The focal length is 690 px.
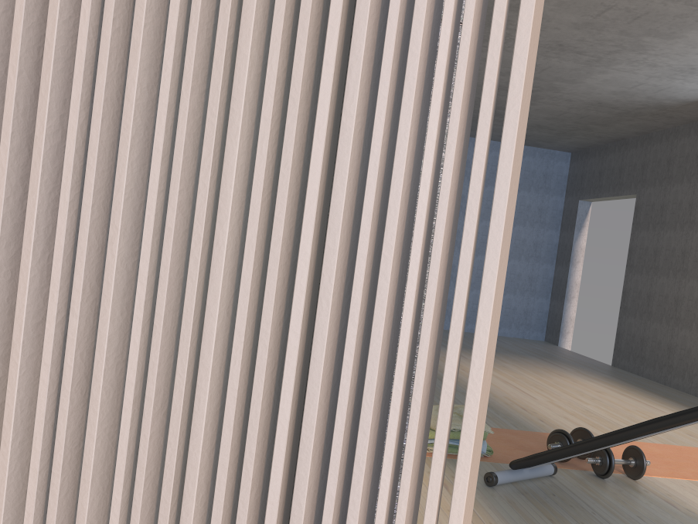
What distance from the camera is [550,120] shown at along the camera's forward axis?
26.4 feet

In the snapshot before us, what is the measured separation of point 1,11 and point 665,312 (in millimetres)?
7647

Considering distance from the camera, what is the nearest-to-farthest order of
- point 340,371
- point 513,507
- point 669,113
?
point 340,371, point 513,507, point 669,113

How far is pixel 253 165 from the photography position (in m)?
0.74

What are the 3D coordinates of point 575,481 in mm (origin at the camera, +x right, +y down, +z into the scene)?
(1129, 1091, 3416)

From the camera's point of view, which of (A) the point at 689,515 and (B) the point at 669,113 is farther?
(B) the point at 669,113

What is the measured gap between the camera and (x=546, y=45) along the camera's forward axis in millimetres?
5410

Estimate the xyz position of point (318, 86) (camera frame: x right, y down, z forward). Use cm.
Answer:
(-3, -19, 76)

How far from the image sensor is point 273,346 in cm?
73

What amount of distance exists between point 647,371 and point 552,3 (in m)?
4.54

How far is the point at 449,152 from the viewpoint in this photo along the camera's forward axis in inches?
29.3

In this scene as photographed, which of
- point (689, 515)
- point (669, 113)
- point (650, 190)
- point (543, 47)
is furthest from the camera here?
point (650, 190)

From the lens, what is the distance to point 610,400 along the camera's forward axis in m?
5.83

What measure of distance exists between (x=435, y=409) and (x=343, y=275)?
10.4 feet

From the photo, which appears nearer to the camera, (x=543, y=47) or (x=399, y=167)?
(x=399, y=167)

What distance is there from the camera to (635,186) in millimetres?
8232

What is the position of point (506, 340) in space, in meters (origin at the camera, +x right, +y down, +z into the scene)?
(2.19, 1.09, 9.54)

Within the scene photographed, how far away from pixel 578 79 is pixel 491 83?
19.7ft

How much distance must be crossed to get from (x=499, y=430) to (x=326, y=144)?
3821 mm

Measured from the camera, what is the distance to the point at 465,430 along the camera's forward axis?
2.50 feet

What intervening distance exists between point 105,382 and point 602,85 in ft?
21.1

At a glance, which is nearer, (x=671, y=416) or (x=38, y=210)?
(x=38, y=210)

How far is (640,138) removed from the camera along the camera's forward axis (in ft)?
27.1
